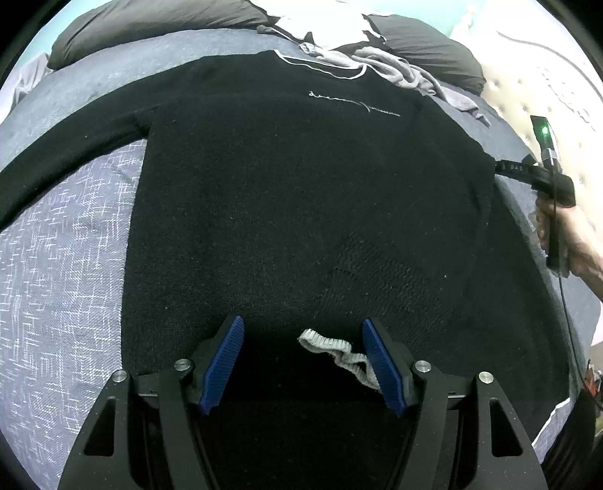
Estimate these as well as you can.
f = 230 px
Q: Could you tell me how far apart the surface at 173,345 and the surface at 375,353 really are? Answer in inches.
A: around 3.6 inches
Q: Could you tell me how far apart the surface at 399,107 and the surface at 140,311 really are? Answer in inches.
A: around 14.8 inches
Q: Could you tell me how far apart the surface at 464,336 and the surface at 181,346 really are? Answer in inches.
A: around 6.8 inches
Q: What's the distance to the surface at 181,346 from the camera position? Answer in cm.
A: around 9.2 centimetres
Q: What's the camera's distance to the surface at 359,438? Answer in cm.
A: around 9.1 centimetres
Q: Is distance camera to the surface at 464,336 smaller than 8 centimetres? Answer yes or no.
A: no
